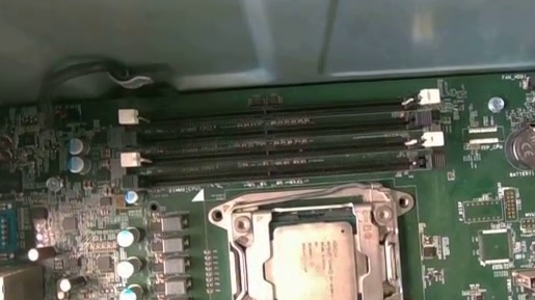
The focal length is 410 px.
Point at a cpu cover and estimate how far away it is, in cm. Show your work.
Location: (316, 263)
Opposite edges: (264, 269), (355, 265)
Span in pixels = √((355 - 264)² + (269 - 265)²) = 91 px
True span ≈ 4.4 cm
Depth = focal length · true span / span in pixels = 410 · 4.4 / 91 = 19.8 cm
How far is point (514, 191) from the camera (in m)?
0.210
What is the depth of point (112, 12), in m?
0.130
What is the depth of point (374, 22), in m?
0.143
